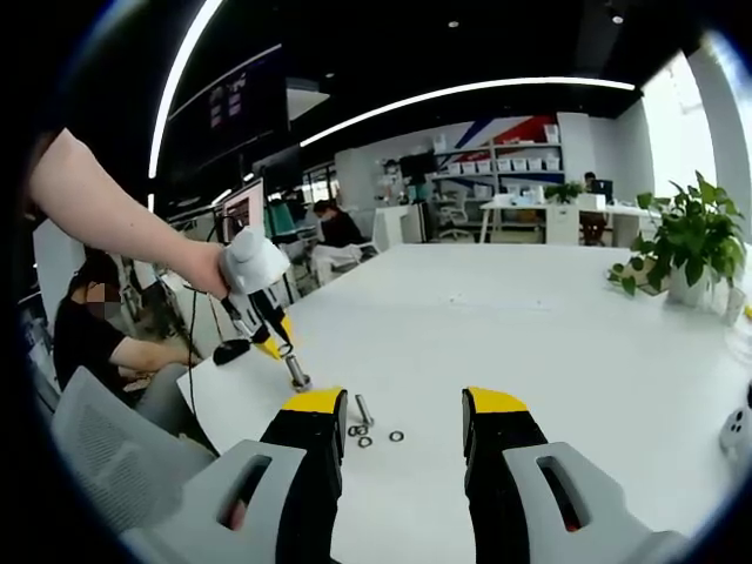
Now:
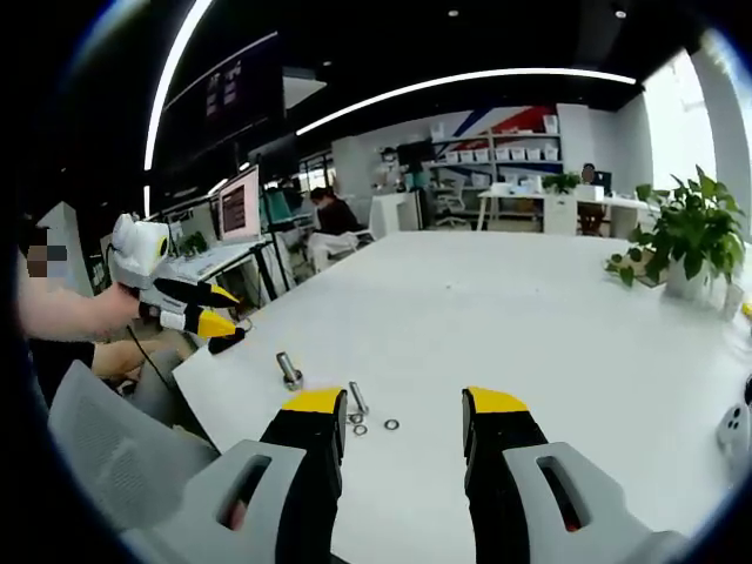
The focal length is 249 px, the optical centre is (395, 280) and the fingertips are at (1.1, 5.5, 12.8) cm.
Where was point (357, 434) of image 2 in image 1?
[362, 446]
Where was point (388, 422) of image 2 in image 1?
[393, 434]
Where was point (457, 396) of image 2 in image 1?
[457, 399]
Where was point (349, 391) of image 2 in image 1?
[352, 398]
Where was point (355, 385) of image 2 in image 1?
[360, 398]
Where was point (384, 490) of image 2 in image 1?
[388, 499]
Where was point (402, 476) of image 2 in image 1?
[406, 486]
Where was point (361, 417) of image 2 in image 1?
[366, 429]
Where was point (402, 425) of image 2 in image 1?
[406, 437]
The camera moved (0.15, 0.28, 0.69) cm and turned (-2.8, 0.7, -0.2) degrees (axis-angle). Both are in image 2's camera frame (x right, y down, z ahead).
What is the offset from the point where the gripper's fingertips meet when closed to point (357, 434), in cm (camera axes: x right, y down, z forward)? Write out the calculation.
Match in image 1: (362, 446)
Lens distortion: too large to triangulate
Estimated depth ≈ 27.4 cm
Right of the camera ≈ -4.9 cm
Down from the camera ≈ 19.8 cm
From the fingertips = (right, down, depth) − fingertips = (-4.9, 19.8, 27.4) − (1.1, 5.5, 12.8) = (-6.0, 14.3, 14.6) cm
If I closed now, would that point be between the fingertips? no
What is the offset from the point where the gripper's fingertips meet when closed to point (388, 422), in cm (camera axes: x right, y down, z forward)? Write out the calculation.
Match in image 1: (393, 434)
Lens distortion: too large to triangulate
Estimated depth ≈ 28.7 cm
Right of the camera ≈ -1.0 cm
Down from the camera ≈ 18.5 cm
From the fingertips = (right, down, depth) − fingertips = (-1.0, 18.5, 28.7) − (1.1, 5.5, 12.8) = (-2.1, 13.0, 15.9) cm
If I closed now, would that point be between the fingertips? no
